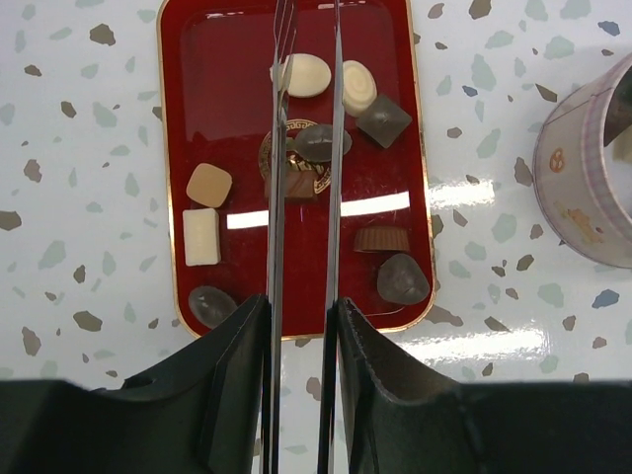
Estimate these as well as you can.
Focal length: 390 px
Input: Should someone who says the cream-white cube located at (x=200, y=221) appears right of the gripper in the wrist camera view be corrected?
Output: yes
Input: If the cream-white cube located at (x=200, y=221) were nudged toward the picture's centre line, which way would it travel, left or right?
Output: right
Input: Splitting the photo down the middle, which half would be safe to throw away if the part of the red tray located at (x=215, y=41) is needed, right or left?
Output: right
